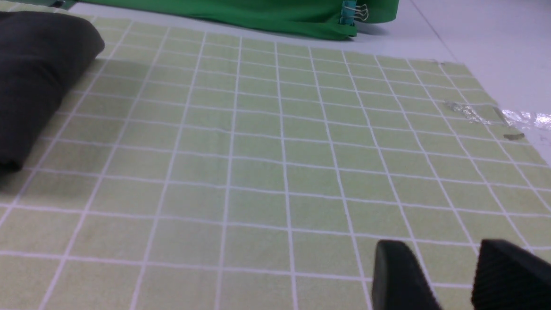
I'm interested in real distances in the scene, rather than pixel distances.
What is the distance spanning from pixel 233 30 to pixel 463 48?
0.37 metres

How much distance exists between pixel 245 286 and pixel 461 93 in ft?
1.36

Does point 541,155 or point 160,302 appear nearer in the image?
point 160,302

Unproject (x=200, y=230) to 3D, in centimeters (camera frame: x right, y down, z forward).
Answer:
(-5.4, 5.4, 30.7)

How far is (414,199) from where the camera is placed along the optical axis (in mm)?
369

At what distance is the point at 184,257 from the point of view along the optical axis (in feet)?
0.94

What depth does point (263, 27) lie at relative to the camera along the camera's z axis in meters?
0.62

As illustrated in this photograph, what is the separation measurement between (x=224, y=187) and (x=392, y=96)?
267 mm

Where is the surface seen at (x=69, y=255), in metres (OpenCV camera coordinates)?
(-0.130, 0.063, 0.276)

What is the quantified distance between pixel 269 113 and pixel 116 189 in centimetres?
17.6

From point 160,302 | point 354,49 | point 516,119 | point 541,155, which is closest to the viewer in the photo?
point 160,302

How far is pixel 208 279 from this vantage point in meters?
0.28

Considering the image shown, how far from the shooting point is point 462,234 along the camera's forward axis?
13.46 inches

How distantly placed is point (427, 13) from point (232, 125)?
565 millimetres

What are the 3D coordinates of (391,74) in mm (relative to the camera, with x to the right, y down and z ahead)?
(154, -107, 565)

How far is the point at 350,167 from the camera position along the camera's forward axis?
392mm

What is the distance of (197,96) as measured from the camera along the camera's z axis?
17.65 inches

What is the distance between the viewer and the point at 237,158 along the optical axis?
37.8 centimetres

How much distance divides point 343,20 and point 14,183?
0.49 metres

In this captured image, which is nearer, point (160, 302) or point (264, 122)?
point (160, 302)

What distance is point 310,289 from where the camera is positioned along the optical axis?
281 millimetres

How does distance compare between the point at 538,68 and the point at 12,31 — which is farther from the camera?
the point at 538,68

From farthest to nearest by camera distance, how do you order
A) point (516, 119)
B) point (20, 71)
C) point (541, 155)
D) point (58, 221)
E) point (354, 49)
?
point (354, 49) → point (516, 119) → point (541, 155) → point (20, 71) → point (58, 221)
